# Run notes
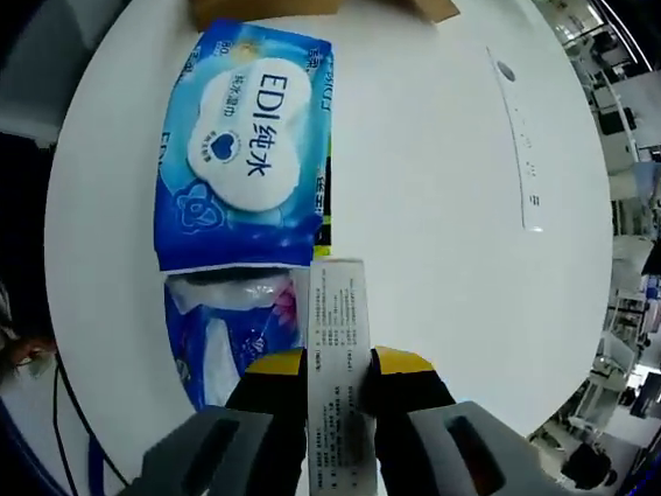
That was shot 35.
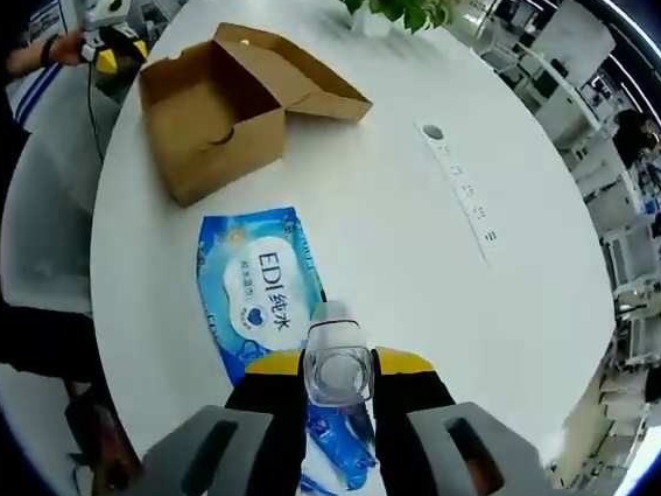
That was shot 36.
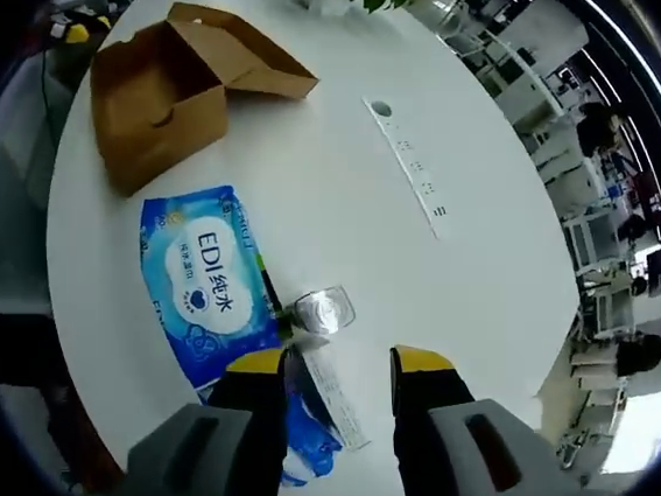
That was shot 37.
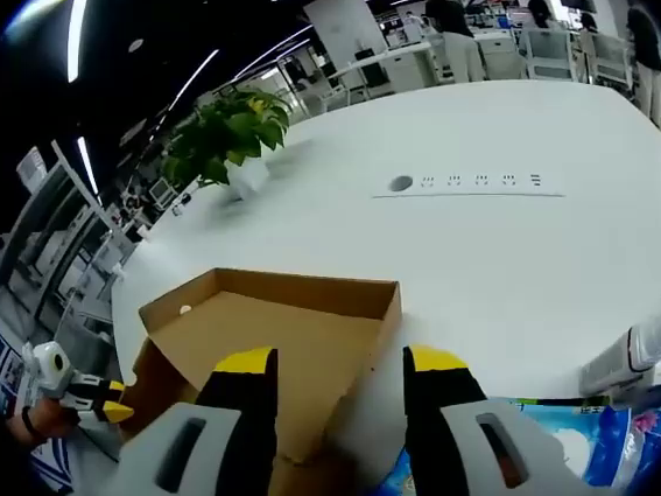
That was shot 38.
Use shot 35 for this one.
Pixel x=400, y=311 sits 0.199 m from the camera.
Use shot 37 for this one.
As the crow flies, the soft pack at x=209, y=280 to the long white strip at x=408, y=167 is 0.321 m.
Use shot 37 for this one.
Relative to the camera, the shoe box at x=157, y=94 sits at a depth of 0.264 m.
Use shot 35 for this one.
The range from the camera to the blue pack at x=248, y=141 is 0.132 m.
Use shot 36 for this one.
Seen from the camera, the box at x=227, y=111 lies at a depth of 0.330 m.
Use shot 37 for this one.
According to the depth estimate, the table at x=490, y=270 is 0.361 m from the camera.
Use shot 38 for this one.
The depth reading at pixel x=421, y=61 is 2.107 m.
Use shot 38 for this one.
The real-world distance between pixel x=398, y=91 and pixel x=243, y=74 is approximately 4.268 m.
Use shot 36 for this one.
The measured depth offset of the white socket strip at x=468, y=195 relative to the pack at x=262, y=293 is 0.129 m.
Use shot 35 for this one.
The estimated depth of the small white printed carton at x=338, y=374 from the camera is 0.092 m.
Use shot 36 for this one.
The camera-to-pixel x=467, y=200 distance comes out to 0.342 m.
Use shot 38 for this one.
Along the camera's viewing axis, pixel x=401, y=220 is 0.312 m out.
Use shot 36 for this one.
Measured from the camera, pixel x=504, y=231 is 0.337 m away.
